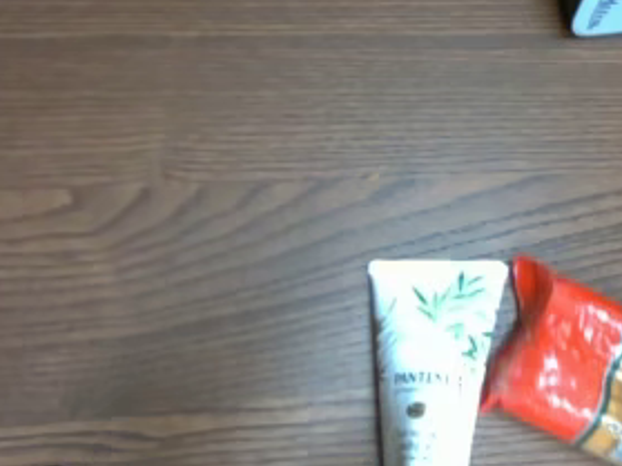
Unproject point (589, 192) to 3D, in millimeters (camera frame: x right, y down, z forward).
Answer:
(169, -25, 419)

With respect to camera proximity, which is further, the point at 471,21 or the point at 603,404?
the point at 471,21

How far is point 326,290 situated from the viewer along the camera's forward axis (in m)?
0.406

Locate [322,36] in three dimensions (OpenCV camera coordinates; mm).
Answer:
(8, -116, 439)

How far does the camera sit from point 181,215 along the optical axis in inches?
16.34

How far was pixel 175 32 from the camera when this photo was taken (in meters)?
0.439

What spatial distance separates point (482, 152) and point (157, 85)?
0.189 meters

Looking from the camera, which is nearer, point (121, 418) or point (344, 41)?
point (121, 418)

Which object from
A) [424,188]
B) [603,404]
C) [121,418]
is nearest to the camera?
[603,404]

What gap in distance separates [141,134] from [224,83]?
5.4 centimetres

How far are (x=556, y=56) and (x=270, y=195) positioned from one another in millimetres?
197

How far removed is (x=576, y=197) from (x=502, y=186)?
46 millimetres

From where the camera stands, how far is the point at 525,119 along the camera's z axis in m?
0.429

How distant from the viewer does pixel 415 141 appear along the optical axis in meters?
0.425

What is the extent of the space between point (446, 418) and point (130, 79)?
256mm

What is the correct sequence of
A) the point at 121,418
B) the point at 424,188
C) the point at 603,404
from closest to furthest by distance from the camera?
the point at 603,404
the point at 121,418
the point at 424,188

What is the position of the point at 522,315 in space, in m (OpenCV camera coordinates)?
(0.118, 0.046, 0.392)

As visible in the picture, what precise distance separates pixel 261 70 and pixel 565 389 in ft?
0.813

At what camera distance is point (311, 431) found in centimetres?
39.0

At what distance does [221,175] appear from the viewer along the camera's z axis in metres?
0.420

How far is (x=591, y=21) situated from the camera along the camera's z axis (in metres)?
0.422

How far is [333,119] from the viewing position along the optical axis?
16.84 inches

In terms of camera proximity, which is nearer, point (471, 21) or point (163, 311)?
point (163, 311)
